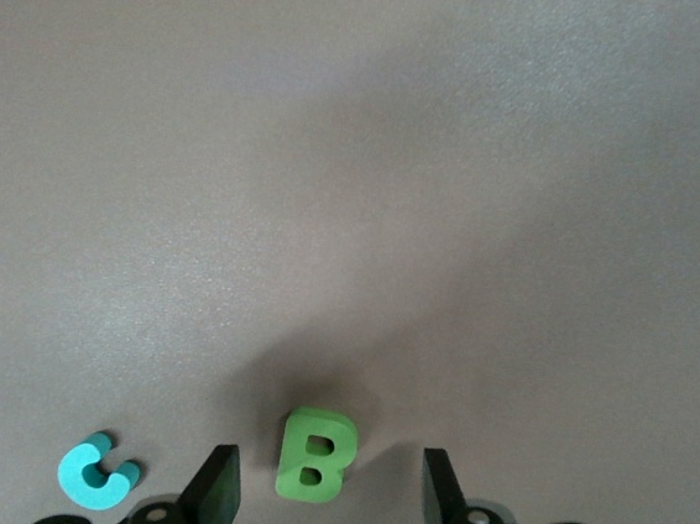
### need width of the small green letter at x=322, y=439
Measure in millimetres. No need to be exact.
about 24 mm

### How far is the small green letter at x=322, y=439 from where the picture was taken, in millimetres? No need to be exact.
about 168 mm

